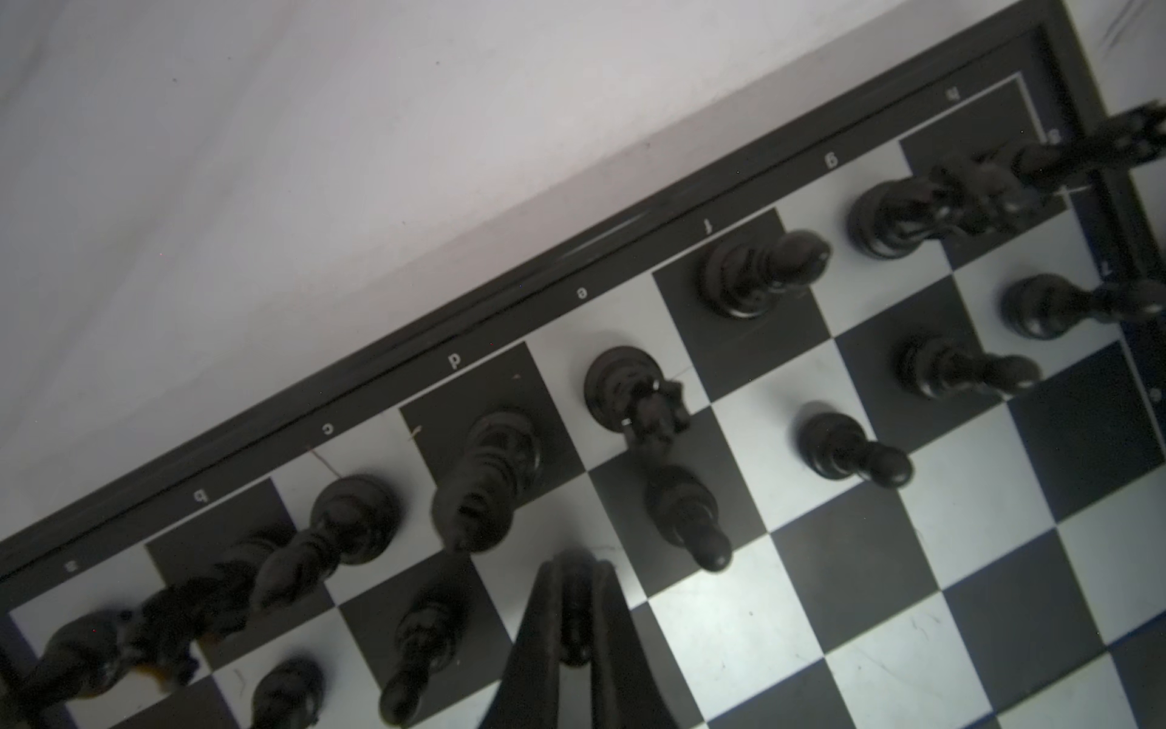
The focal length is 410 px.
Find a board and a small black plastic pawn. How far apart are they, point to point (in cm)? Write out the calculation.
Board: pixel (957, 601), depth ≈ 11.0 cm
Small black plastic pawn: pixel (682, 502), depth ≈ 9.9 cm
Gap across the image ≈ 8.2 cm
Depth gap = 11.0 - 9.9 = 1.1 cm
Distance = sqrt(gap across the image^2 + depth gap^2) = sqrt(8.2^2 + 1.1^2) = 8.3 cm
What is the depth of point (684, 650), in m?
0.108
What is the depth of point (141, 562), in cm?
10.3
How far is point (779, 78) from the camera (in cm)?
12.3
